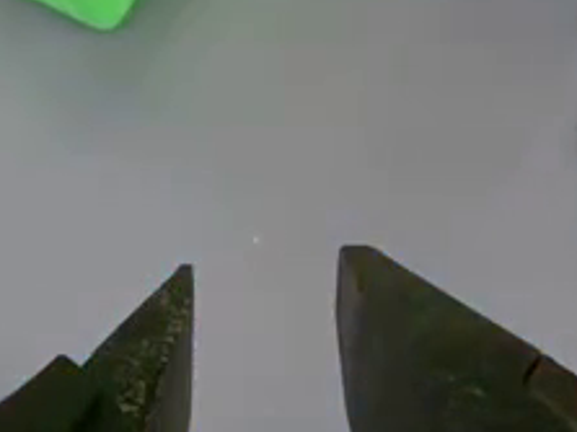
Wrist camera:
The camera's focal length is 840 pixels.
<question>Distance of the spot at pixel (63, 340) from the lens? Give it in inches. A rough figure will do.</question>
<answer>About 8 inches.</answer>
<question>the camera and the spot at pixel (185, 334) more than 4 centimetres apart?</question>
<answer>Yes.</answer>
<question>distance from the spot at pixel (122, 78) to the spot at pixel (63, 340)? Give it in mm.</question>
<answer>About 74 millimetres.</answer>
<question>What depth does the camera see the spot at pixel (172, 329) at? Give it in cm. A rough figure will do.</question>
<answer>About 8 centimetres.</answer>
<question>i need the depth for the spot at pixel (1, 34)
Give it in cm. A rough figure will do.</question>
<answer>About 23 centimetres.</answer>
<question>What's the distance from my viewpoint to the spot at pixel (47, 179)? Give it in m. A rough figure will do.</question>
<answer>About 0.22 metres.</answer>
